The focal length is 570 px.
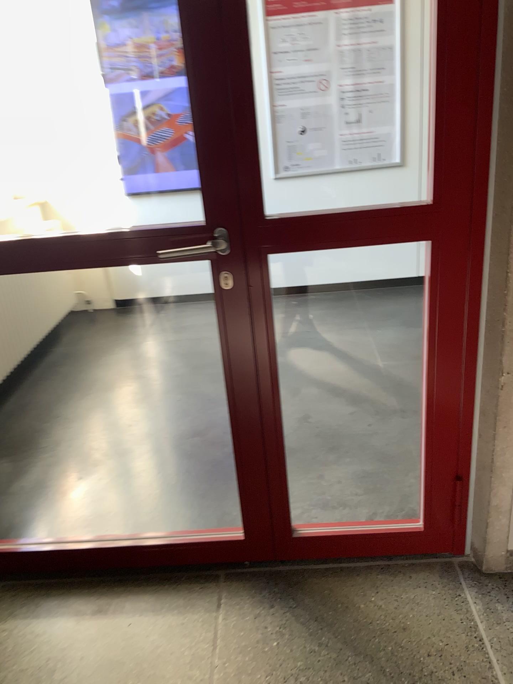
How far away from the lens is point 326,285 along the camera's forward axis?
4285 millimetres

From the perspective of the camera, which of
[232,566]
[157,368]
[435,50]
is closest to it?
[435,50]

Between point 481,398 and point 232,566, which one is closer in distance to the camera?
point 481,398

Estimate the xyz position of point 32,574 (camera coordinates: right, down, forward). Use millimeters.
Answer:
(-741, 770, 1878)

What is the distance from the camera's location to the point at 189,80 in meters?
1.30

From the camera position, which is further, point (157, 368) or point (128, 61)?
point (128, 61)

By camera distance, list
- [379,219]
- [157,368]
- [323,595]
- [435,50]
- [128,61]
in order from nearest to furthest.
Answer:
1. [435,50]
2. [379,219]
3. [323,595]
4. [157,368]
5. [128,61]

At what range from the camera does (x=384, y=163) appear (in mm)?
3900

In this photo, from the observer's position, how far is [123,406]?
2.89m

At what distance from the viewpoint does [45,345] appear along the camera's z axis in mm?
3652

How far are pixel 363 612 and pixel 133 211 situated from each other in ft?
10.3

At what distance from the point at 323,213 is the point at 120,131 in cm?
288

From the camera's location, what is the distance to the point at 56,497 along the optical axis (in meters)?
2.25

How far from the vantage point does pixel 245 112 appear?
1.32 metres

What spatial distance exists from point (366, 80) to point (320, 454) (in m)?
2.56

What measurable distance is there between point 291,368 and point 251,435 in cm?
150

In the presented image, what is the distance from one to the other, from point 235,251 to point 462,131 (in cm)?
60

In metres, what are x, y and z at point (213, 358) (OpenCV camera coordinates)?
(-0.26, 0.11, 3.40)

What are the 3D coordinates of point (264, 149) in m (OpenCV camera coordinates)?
(0.05, -1.29, 3.87)

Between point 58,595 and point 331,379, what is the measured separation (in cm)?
166

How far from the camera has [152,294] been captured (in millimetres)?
4312

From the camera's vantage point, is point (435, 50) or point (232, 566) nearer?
point (435, 50)

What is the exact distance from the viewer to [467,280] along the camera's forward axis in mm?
1451
